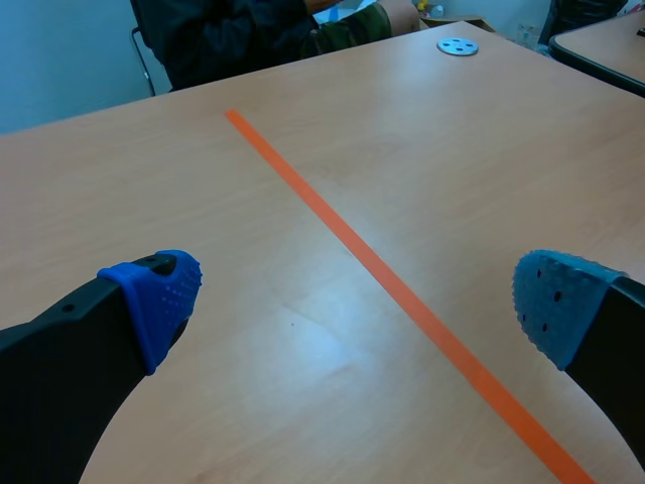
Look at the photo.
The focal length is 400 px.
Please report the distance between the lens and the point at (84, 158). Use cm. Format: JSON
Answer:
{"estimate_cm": 46.9}
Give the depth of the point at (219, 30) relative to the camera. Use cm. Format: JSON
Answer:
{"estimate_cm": 77.5}
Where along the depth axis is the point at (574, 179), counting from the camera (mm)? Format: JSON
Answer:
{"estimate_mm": 463}
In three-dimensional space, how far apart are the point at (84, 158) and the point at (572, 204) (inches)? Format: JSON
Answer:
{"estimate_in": 22.3}
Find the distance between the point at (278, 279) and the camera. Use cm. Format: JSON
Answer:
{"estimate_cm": 36.1}
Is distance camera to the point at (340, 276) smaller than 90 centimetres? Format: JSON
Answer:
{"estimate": true}
